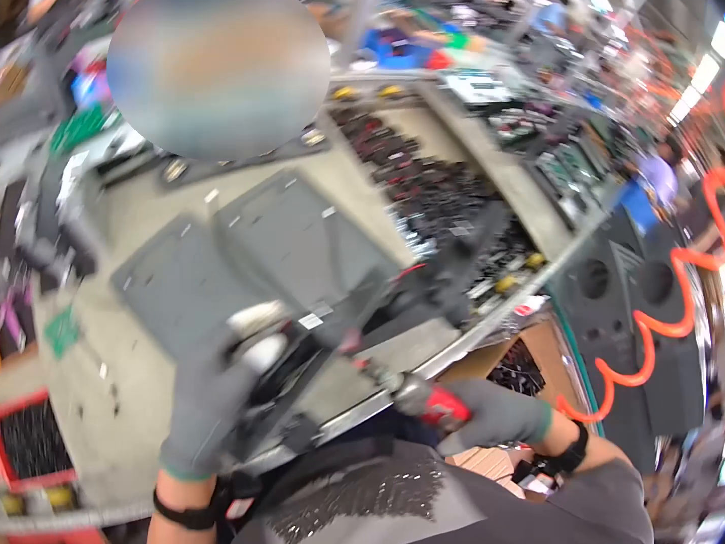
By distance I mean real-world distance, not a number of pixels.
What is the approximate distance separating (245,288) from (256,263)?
1.56 inches

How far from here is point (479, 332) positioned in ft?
1.565

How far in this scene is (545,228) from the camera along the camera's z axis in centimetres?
66.9

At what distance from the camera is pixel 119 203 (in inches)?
14.03

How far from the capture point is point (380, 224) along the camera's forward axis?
474 mm

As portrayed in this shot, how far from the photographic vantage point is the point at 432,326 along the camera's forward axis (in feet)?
1.528

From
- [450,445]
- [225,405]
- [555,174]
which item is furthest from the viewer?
[555,174]

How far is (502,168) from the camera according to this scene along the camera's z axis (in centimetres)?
68.7

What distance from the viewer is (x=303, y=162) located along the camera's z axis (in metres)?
0.475

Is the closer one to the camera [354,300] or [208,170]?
[354,300]

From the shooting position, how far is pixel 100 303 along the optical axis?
0.289m

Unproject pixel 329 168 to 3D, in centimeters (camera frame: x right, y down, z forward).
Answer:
(-5.2, -17.2, 49.0)

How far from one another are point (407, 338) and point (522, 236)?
47.8 cm

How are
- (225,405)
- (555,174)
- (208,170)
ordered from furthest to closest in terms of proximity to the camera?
1. (555,174)
2. (208,170)
3. (225,405)

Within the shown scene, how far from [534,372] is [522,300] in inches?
15.90

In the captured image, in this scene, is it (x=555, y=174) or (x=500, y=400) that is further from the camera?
(x=555, y=174)

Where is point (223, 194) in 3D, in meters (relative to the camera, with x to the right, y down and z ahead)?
(-0.198, -0.114, 0.406)

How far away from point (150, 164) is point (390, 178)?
0.472 meters

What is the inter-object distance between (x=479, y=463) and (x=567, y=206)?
71.7 centimetres

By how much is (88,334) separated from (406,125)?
0.777 m

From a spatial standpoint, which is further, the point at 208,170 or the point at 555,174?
the point at 555,174

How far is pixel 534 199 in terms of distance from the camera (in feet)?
2.256

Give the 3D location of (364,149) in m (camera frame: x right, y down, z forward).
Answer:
(0.008, -0.266, 0.637)
